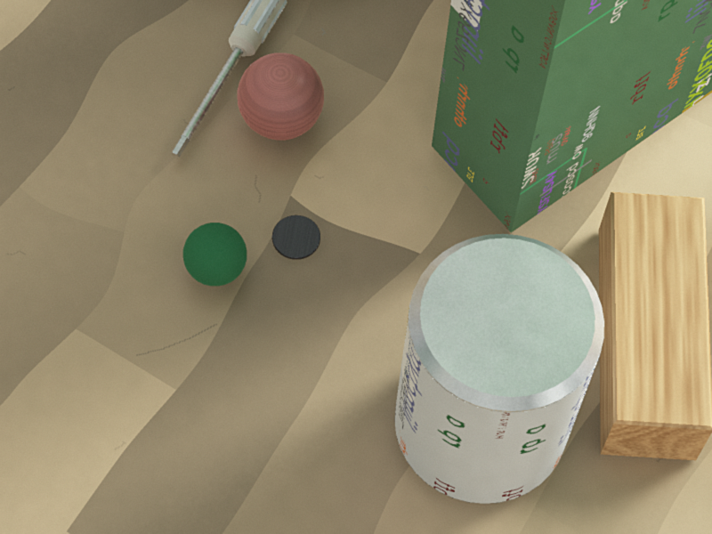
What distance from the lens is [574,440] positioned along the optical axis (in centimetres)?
76.6

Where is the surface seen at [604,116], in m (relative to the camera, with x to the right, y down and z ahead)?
(0.108, -0.065, 0.773)

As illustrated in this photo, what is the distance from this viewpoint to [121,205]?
0.811 meters

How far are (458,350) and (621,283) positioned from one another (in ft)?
0.408

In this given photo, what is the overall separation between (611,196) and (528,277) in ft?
0.385

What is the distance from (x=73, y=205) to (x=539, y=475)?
0.245 metres

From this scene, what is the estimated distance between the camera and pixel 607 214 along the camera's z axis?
787 mm

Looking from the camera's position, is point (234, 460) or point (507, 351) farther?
point (234, 460)

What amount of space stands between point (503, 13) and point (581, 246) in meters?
0.151

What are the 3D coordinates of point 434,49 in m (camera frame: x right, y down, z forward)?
(0.038, -0.104, 0.855)

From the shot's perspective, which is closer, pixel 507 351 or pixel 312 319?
pixel 507 351

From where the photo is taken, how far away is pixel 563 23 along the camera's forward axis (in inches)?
26.17

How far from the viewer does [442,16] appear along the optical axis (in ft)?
2.833

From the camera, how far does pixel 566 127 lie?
75.2 centimetres

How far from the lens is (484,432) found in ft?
2.222

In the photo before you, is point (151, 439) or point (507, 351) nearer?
point (507, 351)

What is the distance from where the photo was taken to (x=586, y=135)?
0.777m
